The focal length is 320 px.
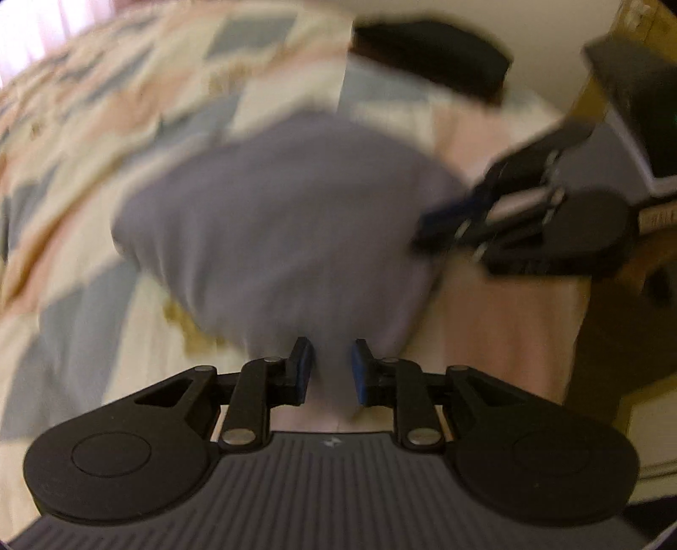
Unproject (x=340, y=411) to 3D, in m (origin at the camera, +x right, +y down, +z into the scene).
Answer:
(0.004, 0.077, 0.156)

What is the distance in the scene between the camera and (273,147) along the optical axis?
226 mm

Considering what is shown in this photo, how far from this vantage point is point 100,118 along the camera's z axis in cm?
30.6

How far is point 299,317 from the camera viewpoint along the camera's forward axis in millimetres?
163

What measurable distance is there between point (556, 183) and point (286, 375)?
0.16m

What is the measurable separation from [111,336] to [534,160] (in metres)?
0.30

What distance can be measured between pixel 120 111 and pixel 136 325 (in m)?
0.33

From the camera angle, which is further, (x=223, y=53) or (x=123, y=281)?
(x=223, y=53)

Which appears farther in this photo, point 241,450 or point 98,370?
point 98,370

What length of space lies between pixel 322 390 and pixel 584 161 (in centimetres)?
19.4

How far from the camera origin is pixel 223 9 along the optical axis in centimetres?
41.5

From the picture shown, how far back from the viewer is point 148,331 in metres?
0.17

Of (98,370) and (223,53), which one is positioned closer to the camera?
(98,370)

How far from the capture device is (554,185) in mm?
131

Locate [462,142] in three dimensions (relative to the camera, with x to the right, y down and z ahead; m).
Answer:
(0.156, -0.152, 0.335)

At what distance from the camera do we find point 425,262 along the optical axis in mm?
200

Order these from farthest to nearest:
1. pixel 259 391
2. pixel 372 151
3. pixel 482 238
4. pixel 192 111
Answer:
pixel 192 111 > pixel 372 151 > pixel 482 238 > pixel 259 391

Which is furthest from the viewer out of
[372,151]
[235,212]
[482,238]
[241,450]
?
[372,151]

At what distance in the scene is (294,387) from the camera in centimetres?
9.2

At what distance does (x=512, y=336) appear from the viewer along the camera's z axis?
0.19m

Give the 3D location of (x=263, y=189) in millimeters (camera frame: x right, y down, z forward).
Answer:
(-46, -52, 197)

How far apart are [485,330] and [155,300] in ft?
0.73

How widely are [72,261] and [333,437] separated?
27.0cm
